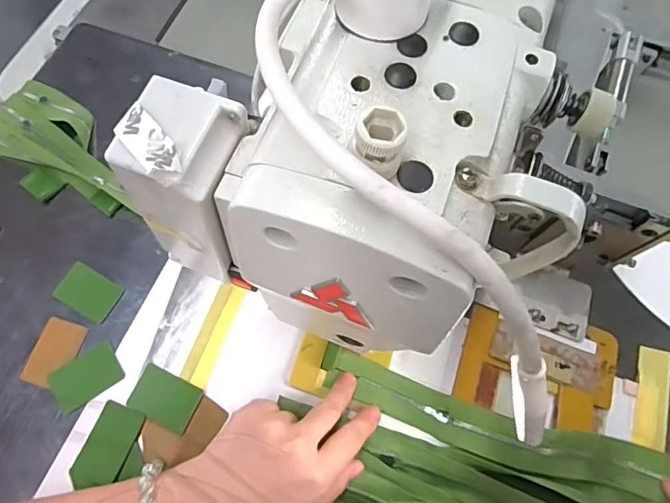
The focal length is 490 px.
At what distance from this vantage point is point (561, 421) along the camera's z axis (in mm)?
406

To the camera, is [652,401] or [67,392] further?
[652,401]

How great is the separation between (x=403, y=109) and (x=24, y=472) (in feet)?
1.24

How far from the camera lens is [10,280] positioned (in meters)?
0.41

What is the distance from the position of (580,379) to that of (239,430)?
0.27 meters

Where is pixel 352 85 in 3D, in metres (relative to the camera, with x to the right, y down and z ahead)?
(0.006, -0.065, 0.187)

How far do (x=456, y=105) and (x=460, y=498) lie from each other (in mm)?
301

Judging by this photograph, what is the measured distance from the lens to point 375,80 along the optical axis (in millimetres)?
189

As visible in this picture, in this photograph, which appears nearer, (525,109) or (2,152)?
(525,109)

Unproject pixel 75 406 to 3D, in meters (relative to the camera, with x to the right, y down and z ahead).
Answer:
(-0.203, 0.120, 0.378)

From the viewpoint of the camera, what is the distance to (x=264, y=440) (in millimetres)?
315

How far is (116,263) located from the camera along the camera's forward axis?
0.42m

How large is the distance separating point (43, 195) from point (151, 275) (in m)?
0.14

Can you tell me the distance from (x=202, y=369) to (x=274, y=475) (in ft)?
0.40

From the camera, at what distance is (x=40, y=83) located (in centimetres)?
46.5

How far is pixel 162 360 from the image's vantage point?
1.296 ft

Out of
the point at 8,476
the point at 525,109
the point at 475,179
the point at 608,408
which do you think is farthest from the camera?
the point at 608,408

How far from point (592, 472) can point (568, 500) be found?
1.03 inches

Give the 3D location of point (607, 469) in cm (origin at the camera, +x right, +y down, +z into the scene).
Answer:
(18.9, 15.0, 38.6)

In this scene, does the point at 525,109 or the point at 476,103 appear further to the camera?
the point at 525,109

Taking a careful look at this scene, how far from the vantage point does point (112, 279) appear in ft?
1.36

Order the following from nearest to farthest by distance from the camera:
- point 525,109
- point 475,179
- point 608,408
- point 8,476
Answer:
point 475,179, point 525,109, point 8,476, point 608,408

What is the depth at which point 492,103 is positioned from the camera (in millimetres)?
190
